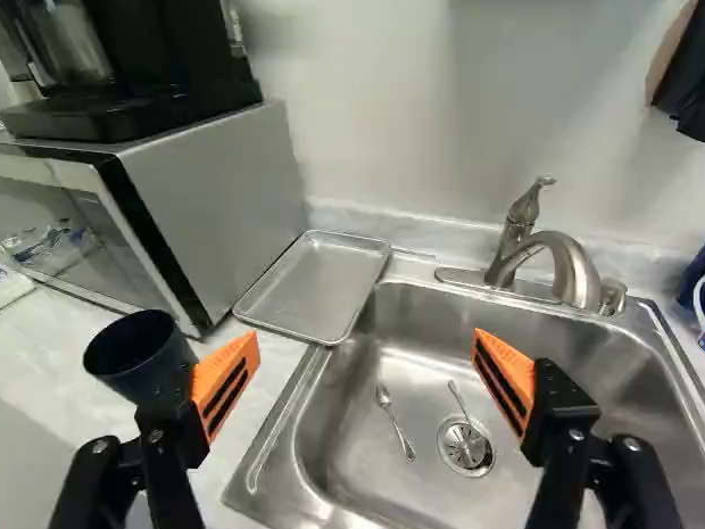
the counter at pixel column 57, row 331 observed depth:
53.4 centimetres
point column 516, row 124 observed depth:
49.9 centimetres
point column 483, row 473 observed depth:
49.7 centimetres
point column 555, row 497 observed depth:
7.8 centimetres
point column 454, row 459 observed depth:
52.2 centimetres
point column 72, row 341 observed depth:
51.6 centimetres
